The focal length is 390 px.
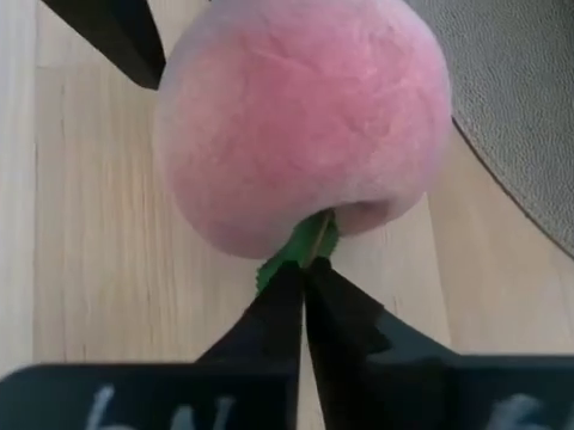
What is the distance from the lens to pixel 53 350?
0.390 ft

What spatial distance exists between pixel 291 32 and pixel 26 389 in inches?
2.83

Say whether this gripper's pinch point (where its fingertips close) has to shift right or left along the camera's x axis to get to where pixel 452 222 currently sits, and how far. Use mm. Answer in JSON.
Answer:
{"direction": "right", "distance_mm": 55}

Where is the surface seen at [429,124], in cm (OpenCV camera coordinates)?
(3.1, -2.0, 8.6)

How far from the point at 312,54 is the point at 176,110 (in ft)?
0.10

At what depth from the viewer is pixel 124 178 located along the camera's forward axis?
0.13m

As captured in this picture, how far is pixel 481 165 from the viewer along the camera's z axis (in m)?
0.15

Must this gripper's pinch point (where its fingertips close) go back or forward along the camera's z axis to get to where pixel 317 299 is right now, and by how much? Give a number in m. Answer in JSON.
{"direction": "back", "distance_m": 0.021}

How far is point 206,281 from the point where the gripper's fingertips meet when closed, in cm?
3.8

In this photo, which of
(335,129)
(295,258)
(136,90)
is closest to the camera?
(335,129)

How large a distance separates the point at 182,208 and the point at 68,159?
0.07 m

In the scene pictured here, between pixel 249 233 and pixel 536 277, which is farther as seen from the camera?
pixel 536 277

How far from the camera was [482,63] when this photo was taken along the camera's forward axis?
158 mm

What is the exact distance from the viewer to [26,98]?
0.13 meters

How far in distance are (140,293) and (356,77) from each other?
0.312 ft

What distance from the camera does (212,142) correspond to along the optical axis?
0.08 m

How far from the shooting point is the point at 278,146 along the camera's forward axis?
0.08 metres

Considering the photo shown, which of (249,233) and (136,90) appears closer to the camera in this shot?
(249,233)

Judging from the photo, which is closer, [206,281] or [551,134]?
[206,281]

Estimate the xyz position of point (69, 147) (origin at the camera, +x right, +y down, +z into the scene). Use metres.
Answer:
(-0.077, -0.024, 0.133)

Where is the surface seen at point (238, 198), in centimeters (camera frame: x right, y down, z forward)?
(-1.1, -0.4, 8.5)

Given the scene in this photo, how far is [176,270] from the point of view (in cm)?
12.9

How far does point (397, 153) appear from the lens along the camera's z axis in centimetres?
8.3

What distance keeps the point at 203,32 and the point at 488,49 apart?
0.13 metres

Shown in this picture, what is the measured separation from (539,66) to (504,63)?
0.60 inches

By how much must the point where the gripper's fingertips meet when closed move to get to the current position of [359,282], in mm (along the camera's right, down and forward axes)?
(19, 5, 26)

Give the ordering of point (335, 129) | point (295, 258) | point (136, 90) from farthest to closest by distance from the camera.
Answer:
point (136, 90) > point (295, 258) > point (335, 129)
